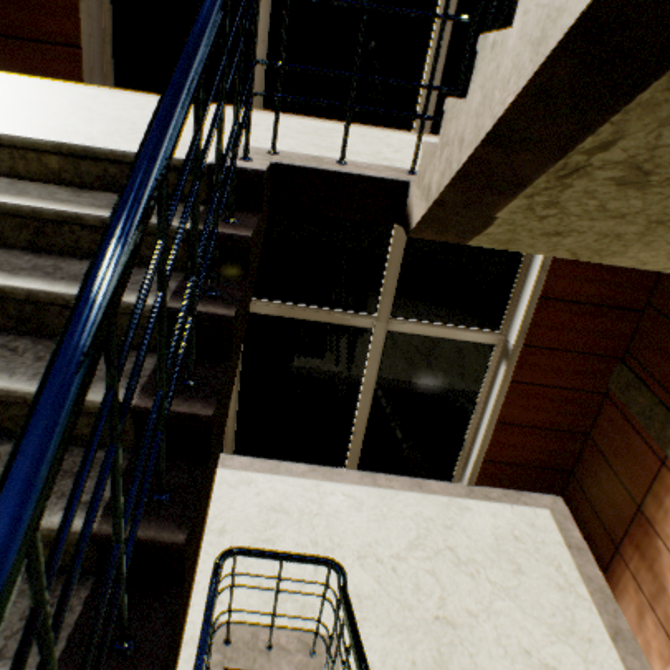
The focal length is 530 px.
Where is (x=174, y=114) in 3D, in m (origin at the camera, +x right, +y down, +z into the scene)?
(-0.31, -0.43, 1.00)

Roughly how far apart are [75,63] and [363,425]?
421 cm

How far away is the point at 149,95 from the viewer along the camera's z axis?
402 cm

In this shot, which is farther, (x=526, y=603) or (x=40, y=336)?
(x=526, y=603)

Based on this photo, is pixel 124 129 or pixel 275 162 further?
pixel 124 129

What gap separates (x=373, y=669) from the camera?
13.0ft

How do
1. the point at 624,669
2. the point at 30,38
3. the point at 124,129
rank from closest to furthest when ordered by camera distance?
the point at 124,129 < the point at 30,38 < the point at 624,669

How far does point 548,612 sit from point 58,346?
5.05 m

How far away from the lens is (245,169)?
6.59ft

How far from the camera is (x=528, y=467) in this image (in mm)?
5794

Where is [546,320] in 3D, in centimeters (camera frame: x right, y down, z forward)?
(195, -15, 499)

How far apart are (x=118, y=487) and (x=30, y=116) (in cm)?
213

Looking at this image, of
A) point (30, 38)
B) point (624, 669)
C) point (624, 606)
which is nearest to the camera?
point (30, 38)

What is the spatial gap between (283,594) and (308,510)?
0.95m

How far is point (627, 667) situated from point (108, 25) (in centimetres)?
645

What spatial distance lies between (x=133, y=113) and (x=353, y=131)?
1.48m

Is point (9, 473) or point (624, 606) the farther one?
point (624, 606)

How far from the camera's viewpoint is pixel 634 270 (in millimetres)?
4768

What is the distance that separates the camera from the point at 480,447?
5644 mm

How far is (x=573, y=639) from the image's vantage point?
4453 mm

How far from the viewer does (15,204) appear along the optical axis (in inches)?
70.1

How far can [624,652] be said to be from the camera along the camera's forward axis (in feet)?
14.5

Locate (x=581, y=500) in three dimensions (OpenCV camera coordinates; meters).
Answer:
(2.51, 1.68, 5.58)
